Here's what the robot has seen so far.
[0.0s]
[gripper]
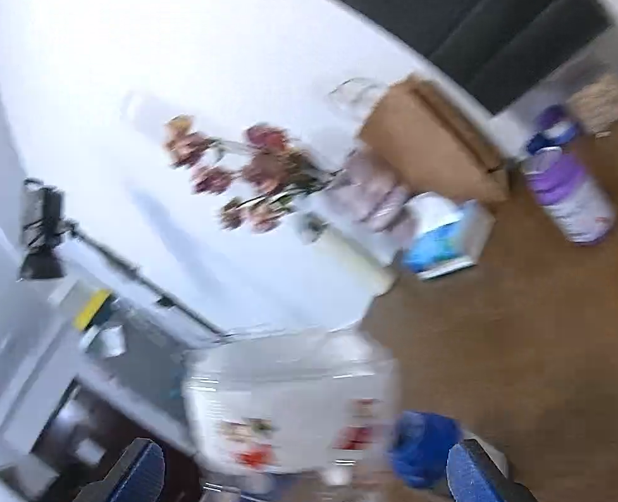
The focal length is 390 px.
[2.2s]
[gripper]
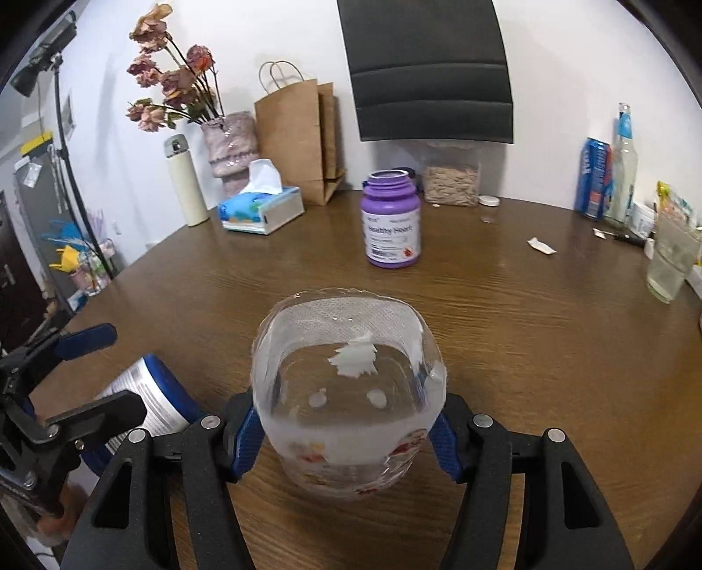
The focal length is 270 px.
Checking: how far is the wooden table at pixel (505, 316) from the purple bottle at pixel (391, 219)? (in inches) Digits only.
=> 5.6
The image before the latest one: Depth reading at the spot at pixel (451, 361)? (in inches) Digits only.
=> 17.3
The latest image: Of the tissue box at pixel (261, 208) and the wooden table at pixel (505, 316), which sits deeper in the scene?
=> tissue box
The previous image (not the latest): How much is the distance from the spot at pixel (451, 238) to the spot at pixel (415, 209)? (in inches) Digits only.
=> 4.8
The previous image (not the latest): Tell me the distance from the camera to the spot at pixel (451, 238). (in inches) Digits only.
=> 21.9
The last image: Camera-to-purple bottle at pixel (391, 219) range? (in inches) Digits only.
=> 10.1
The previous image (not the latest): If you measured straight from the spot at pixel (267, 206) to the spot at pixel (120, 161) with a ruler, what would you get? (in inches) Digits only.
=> 32.9
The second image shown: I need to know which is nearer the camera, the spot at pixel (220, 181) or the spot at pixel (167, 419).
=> spot at pixel (167, 419)
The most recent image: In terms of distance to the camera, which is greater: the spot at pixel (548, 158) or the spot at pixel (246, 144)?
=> spot at pixel (246, 144)
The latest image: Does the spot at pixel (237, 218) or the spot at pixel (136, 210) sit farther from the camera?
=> spot at pixel (136, 210)
